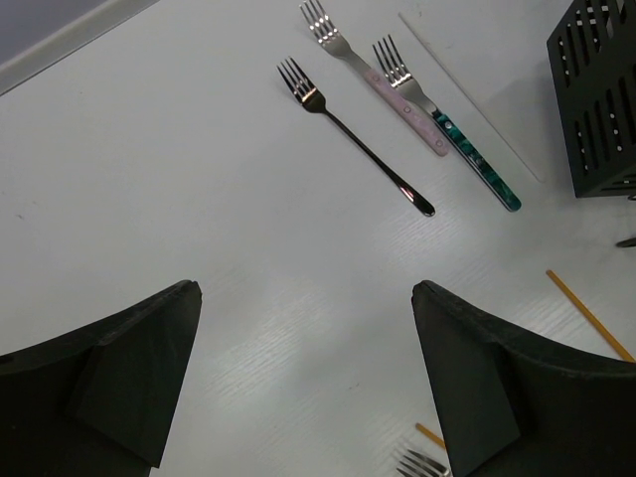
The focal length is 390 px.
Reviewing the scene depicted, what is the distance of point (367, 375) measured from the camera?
0.339 metres

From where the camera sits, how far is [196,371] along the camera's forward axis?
0.345 metres

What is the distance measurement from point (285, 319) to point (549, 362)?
29.4cm

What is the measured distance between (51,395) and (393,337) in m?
0.303

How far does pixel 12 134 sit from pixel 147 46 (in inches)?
6.65

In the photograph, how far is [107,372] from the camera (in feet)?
0.287

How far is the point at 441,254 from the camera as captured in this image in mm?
358

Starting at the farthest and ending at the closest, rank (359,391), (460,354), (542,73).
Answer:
(542,73) → (359,391) → (460,354)

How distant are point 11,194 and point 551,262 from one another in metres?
0.529

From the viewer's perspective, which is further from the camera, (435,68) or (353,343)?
(435,68)

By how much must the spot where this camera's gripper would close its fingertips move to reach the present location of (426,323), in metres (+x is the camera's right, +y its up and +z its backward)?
(0.043, -0.011, 0.015)

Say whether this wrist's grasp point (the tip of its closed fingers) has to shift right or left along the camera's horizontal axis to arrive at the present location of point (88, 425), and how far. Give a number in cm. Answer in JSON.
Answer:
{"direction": "left", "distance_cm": 4.3}

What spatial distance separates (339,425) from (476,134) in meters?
0.301

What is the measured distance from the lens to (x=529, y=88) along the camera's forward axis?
38.9 cm

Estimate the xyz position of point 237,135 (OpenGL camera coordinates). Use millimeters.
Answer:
(-85, 109, -392)

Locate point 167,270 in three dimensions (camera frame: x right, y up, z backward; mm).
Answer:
(-145, -25, -366)

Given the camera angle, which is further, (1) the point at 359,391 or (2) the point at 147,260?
(2) the point at 147,260

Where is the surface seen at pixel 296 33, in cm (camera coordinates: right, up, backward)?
(-2.6, 22.6, -41.4)

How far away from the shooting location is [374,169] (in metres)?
0.378

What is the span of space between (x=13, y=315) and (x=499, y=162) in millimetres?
486

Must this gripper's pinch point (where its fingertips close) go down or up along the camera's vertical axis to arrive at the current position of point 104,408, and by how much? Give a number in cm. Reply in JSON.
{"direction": "down", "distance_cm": 2.1}

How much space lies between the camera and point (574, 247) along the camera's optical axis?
0.355m

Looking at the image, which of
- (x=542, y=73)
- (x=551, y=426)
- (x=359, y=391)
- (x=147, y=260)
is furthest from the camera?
(x=542, y=73)

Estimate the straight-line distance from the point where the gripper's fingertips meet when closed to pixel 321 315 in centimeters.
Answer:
20.7

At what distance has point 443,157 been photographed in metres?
0.378

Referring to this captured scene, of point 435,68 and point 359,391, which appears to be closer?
point 359,391

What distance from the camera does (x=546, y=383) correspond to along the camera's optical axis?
63 mm
